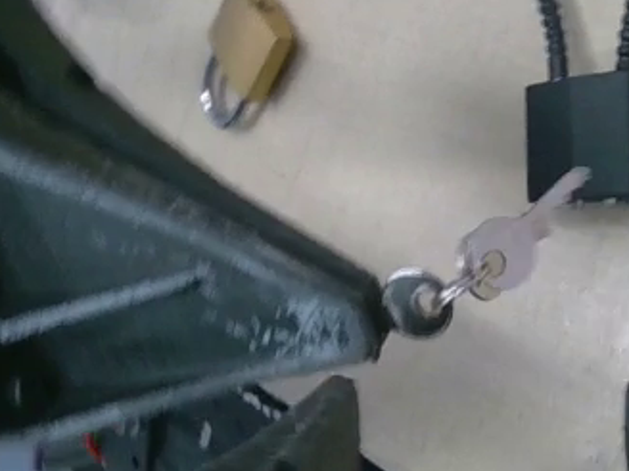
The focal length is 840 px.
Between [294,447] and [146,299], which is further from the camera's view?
[146,299]

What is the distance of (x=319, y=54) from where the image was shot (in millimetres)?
306

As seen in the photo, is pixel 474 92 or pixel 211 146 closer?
pixel 474 92

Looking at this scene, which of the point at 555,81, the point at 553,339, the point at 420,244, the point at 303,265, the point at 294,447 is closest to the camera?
the point at 294,447

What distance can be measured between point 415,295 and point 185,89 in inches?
9.53

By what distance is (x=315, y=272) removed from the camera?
0.529ft

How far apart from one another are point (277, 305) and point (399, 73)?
0.442 ft

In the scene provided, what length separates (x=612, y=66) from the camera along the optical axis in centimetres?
21.1

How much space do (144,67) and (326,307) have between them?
270 millimetres

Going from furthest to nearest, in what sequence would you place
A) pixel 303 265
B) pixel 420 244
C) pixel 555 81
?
1. pixel 420 244
2. pixel 555 81
3. pixel 303 265

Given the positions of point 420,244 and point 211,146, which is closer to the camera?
point 420,244

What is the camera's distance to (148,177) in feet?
0.559

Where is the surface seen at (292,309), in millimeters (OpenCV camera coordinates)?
(-4, 14, 161)

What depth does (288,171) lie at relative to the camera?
0.327 metres

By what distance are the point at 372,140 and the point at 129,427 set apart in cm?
21.9

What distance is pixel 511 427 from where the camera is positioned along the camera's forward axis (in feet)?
0.813

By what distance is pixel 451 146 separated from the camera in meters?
0.259

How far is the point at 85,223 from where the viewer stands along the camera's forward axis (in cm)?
16.8

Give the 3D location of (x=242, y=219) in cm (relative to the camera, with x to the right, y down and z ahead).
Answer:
(-1.3, -0.3, 16.9)

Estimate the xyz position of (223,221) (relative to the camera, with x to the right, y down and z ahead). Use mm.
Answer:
(-16, -2, 167)

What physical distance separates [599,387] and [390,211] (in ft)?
0.314

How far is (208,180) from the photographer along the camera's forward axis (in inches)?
6.94
